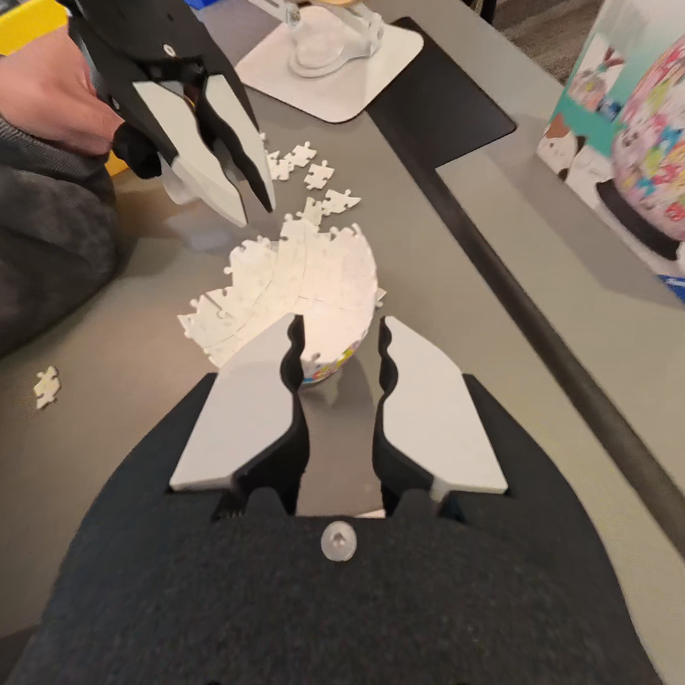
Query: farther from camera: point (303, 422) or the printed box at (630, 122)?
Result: the printed box at (630, 122)
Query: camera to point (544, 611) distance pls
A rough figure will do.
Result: 4 centimeters
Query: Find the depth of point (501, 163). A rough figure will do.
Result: 28 centimeters
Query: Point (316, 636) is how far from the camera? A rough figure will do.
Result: 4 centimeters
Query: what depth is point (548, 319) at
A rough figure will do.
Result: 23 centimeters
